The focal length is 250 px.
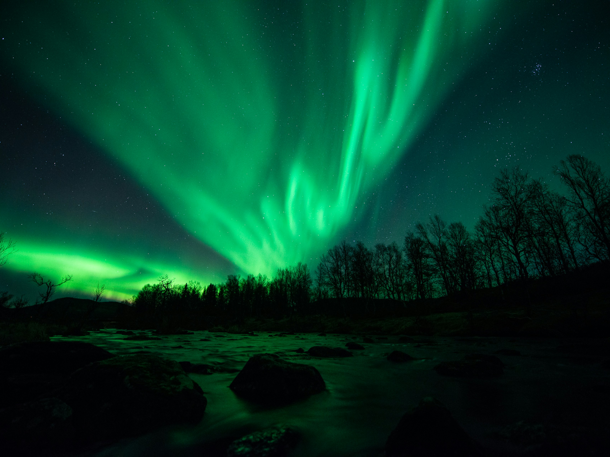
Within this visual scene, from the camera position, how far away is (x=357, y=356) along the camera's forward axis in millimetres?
12105

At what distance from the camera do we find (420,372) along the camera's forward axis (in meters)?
8.10

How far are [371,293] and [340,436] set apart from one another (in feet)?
171

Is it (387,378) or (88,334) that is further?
(88,334)

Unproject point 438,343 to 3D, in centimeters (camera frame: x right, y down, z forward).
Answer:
(853, 737, 1585)

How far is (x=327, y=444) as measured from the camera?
3.49m

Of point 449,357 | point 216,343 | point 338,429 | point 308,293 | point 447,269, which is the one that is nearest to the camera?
point 338,429

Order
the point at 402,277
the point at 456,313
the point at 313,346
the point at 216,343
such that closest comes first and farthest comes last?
the point at 313,346, the point at 216,343, the point at 456,313, the point at 402,277

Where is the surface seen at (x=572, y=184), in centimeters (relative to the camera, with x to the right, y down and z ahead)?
(3589, -581, 3312)

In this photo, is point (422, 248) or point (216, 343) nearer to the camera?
point (216, 343)

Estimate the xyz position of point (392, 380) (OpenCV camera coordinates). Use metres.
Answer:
(2.60, 4.52, 7.43)

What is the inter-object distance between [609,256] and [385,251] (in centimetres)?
3523

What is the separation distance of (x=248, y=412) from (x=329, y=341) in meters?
18.2

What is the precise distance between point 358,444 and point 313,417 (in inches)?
48.1

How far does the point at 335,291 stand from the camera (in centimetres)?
5848

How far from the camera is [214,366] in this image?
8.90 metres

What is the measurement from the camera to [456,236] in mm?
46674

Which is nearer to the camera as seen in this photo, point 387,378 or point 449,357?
point 387,378

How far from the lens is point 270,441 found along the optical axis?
331 cm

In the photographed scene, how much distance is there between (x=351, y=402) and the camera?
17.8ft

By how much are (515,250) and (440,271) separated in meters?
24.7

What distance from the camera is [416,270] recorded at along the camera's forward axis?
155 ft

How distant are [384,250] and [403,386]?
55016 millimetres
